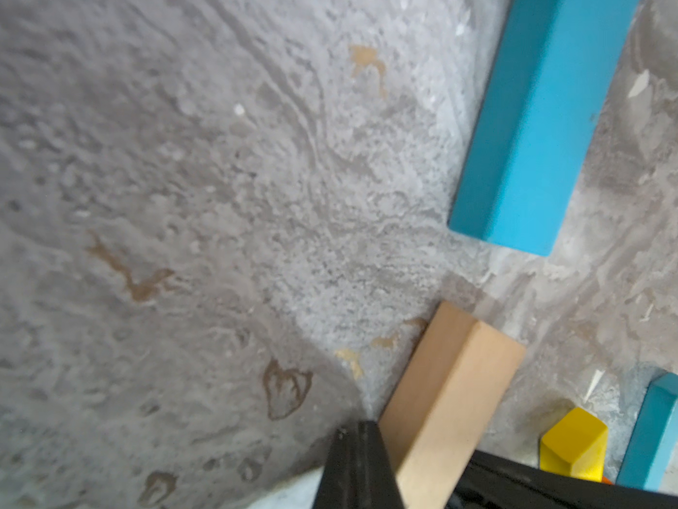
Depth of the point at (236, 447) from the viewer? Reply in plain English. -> Approximately 8.2 cm.
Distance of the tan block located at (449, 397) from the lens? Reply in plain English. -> Its depth is about 8.6 cm.
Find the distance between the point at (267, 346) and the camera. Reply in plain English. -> About 7.8 cm.
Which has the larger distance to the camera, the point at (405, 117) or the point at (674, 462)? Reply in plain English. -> Probably the point at (674, 462).
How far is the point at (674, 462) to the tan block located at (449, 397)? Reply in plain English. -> Around 36.8 cm, point to point.
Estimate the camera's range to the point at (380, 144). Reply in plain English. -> 7.6 cm.
